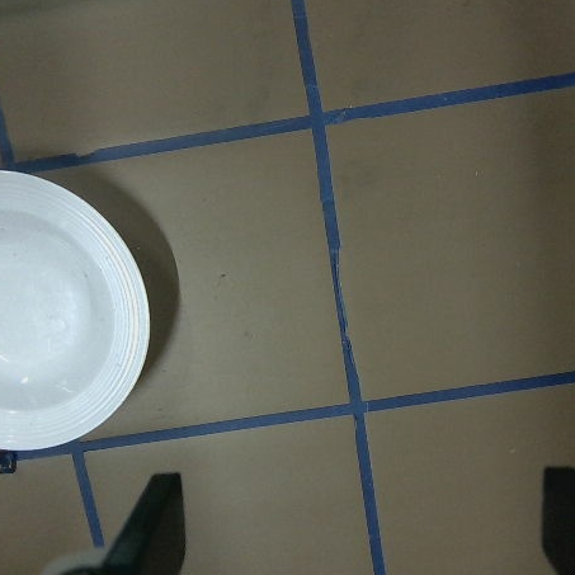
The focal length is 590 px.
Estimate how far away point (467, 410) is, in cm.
50.2
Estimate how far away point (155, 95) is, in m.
0.454
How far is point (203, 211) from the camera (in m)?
0.470
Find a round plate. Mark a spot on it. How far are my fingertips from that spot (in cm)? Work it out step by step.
Where the fingertips would meet: pixel (359, 486), depth: about 16.0 cm
Round plate: pixel (28, 305), depth: about 47.6 cm
Ahead = object depth - fingertip depth = 47.6 - 16.0 = 31.6 cm
Right of the fingertips: about -24.7 cm
Down from the fingertips: about -2.8 cm
Straight-line distance = sqrt(ahead^2 + right^2 + down^2) = sqrt(31.6^2 + (-24.7)^2 + (-2.8)^2) = 40.2 cm
